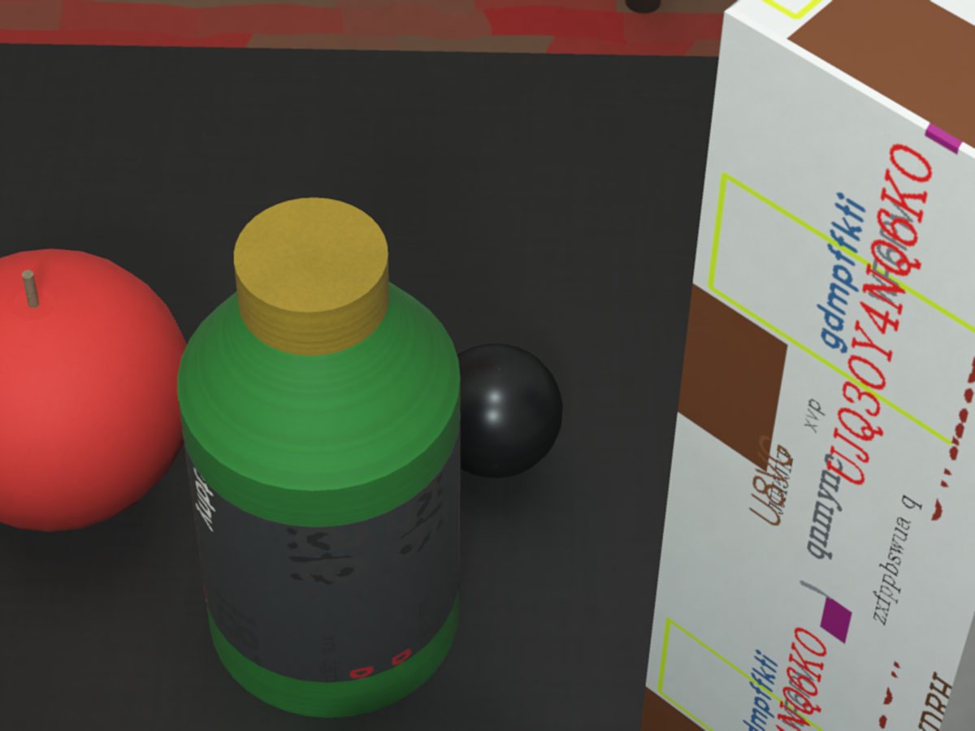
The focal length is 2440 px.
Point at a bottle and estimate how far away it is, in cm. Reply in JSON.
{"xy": [324, 467], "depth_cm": 48.4}
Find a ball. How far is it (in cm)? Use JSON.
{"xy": [505, 410], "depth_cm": 57.2}
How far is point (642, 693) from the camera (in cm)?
55.8
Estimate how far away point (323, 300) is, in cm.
46.7
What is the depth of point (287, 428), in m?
0.48
